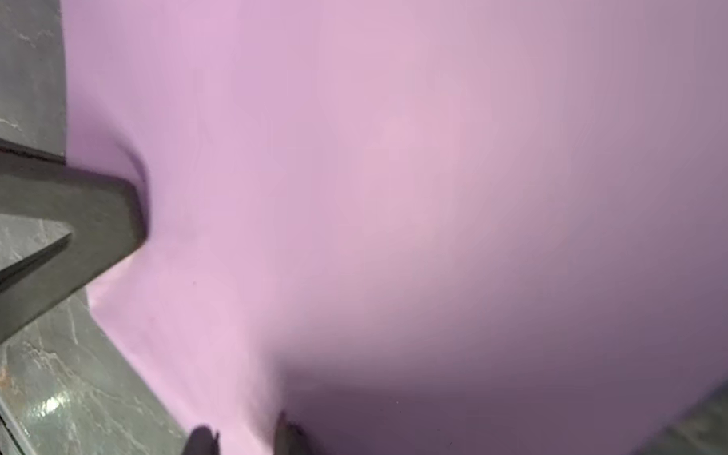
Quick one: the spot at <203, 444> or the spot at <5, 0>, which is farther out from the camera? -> the spot at <5, 0>
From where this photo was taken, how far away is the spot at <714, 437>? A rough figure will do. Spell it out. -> nine centimetres
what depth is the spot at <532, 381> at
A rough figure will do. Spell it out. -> ten centimetres
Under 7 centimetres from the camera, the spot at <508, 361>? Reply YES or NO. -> NO
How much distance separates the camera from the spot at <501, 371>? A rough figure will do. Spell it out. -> ten centimetres
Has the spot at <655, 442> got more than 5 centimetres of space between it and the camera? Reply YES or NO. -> YES
